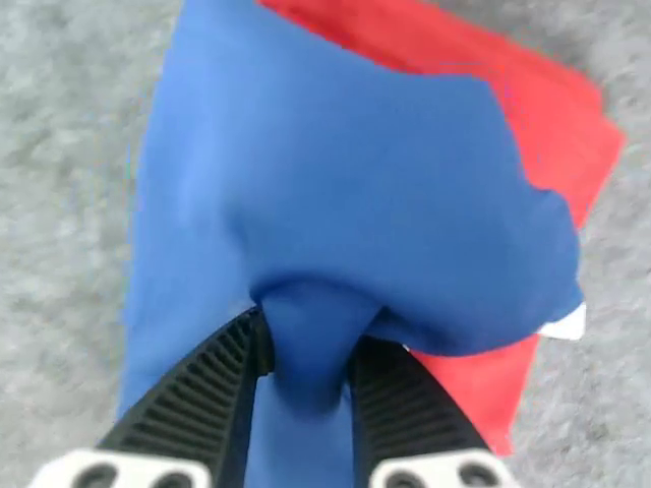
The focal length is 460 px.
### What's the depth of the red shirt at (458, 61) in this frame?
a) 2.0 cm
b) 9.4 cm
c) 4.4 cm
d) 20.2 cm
d) 20.2 cm

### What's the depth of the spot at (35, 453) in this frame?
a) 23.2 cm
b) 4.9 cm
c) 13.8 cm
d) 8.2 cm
a) 23.2 cm

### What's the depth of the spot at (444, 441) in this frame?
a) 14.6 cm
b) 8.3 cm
b) 8.3 cm

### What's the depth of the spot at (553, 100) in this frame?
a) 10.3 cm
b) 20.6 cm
b) 20.6 cm

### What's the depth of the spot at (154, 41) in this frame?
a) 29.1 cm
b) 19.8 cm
b) 19.8 cm

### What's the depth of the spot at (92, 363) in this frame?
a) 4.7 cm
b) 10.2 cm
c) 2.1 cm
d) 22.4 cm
d) 22.4 cm

